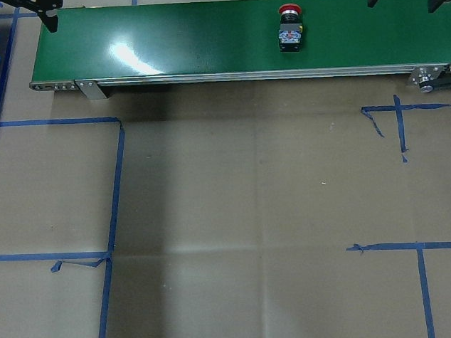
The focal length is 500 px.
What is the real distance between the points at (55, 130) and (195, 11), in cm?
33.3
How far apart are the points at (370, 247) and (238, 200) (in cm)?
22.2
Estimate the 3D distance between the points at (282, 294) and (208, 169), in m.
0.236
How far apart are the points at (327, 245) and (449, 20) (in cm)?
44.1
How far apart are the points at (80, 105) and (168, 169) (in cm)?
21.2
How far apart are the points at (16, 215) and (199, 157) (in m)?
0.320
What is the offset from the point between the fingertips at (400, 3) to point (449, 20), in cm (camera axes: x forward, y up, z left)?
14.4, 0.3, -13.1
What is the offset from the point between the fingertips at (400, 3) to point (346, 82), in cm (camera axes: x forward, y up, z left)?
18.2, -10.1, 4.1
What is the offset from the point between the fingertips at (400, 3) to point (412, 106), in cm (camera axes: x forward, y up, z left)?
15.2, -14.5, -6.9
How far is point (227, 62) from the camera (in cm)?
85.1
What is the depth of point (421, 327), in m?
0.729
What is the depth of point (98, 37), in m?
0.892
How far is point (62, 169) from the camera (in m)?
0.862
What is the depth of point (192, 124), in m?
0.878
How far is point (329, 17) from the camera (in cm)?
87.8
